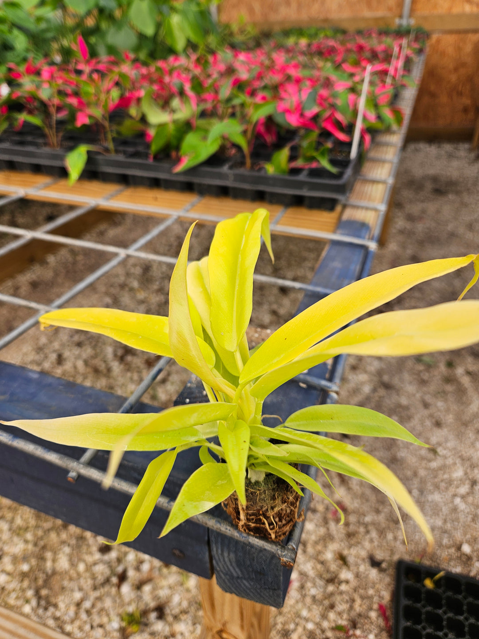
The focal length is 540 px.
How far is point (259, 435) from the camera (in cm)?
27.9
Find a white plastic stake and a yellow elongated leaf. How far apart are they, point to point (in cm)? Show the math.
White plastic stake: pixel (361, 114), depth ≈ 56.3 cm
Yellow elongated leaf: pixel (185, 326), depth ≈ 24.2 cm
Offset across the image ≈ 26.6 cm
Depth offset = 56.3 − 24.2 = 32.1 cm
Straight-line distance = √(offset across the image² + depth offset²) = √(26.6² + 32.1²) = 41.7 cm
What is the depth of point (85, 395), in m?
0.38
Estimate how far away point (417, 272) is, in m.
0.25
